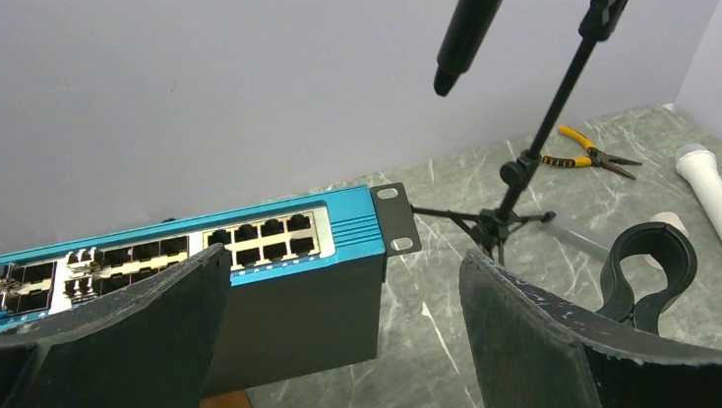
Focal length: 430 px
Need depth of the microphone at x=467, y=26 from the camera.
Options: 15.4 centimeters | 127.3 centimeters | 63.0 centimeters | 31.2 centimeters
31.2 centimeters
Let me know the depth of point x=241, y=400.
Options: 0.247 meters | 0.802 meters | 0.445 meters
0.445 meters
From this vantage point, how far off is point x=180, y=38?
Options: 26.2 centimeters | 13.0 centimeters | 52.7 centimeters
52.7 centimeters
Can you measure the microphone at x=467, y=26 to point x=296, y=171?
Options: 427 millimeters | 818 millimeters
427 millimeters
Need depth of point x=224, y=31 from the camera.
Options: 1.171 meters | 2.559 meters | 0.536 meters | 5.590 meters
0.536 meters
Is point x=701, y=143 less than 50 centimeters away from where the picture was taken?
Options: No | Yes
No
